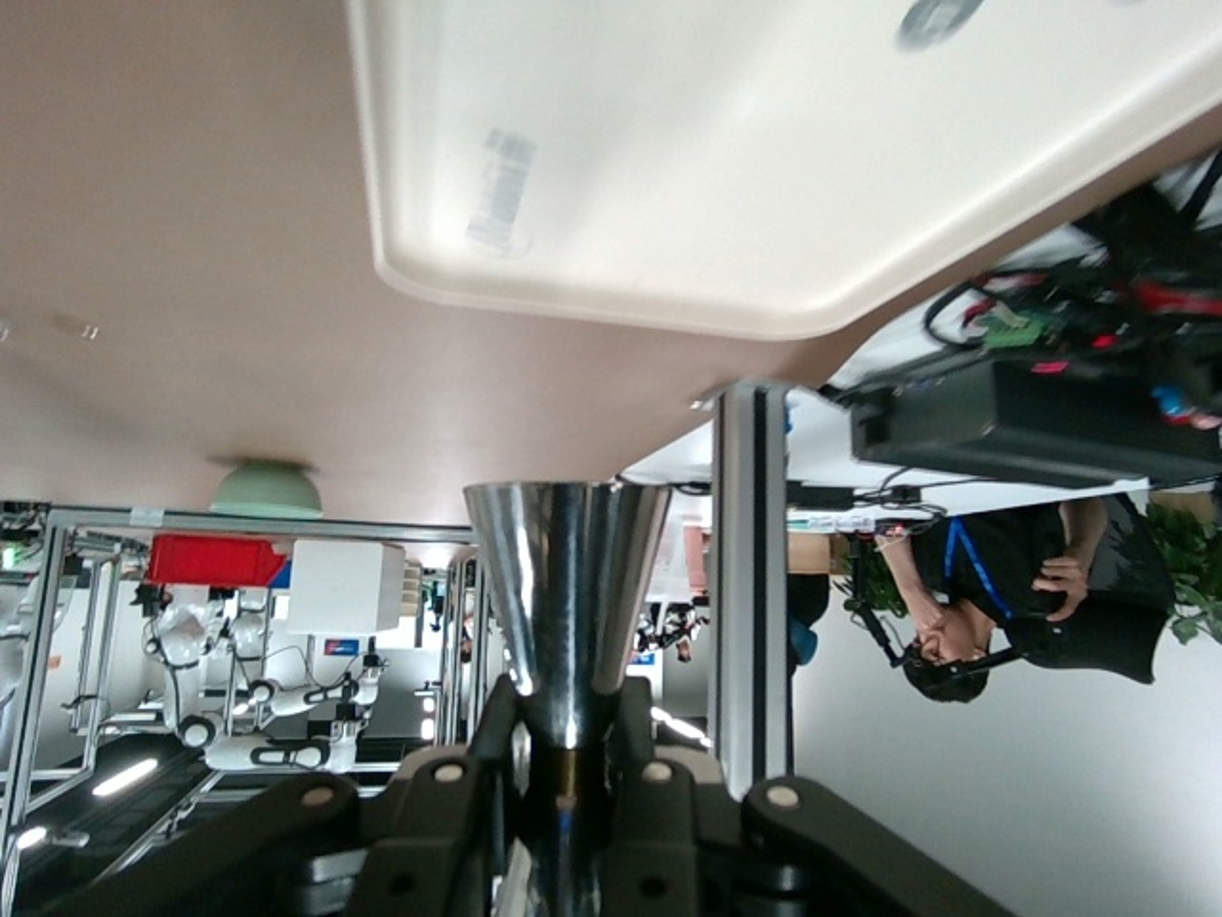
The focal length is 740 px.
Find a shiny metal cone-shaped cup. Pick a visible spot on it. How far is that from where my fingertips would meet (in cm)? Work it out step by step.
Where the fingertips would meet: pixel (570, 746), depth ≈ 16.4 cm
Shiny metal cone-shaped cup: pixel (566, 549), depth ≈ 12.9 cm
Ahead = object depth - fingertip depth = 12.9 - 16.4 = -3.5 cm
Right of the fingertips ≈ 0.1 cm
Down from the fingertips ≈ -4.8 cm
Distance = √(ahead² + right² + down²) = √((-3.5)² + 0.1² + (-4.8)²) = 5.9 cm
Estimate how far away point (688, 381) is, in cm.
49.6
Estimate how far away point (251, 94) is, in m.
0.224
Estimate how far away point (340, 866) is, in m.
0.107
